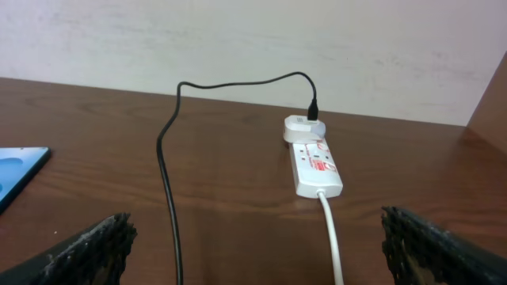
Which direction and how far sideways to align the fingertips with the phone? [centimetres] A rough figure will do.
Left: 31 cm
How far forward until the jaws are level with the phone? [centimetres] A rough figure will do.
About 23 cm
